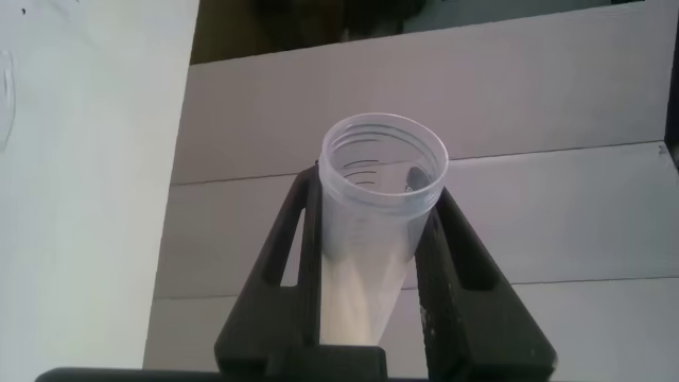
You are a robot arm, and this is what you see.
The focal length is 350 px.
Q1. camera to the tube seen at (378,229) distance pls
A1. About 9.7 centimeters.

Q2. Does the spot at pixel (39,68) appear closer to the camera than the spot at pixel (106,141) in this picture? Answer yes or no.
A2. Yes.

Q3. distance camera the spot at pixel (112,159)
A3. About 28.4 centimeters.

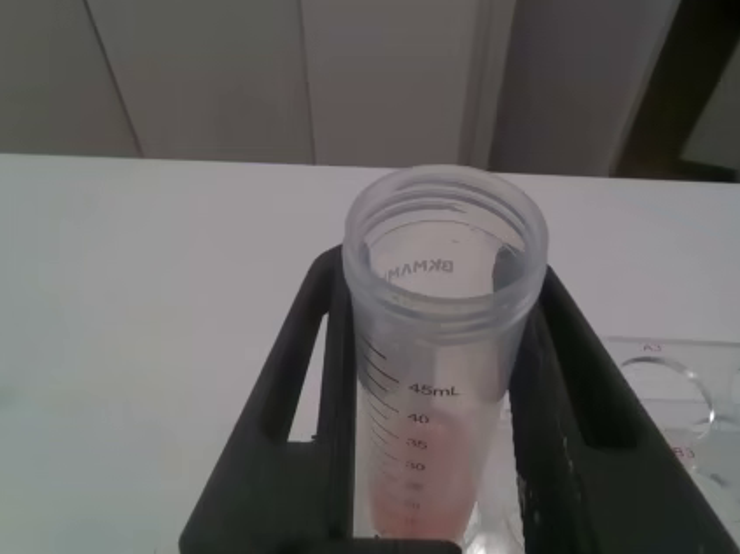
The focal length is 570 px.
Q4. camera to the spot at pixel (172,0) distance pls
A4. About 100.0 centimeters.

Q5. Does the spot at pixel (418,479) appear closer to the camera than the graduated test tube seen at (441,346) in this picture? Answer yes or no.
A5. No.

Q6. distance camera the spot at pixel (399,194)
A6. About 11.1 centimeters.

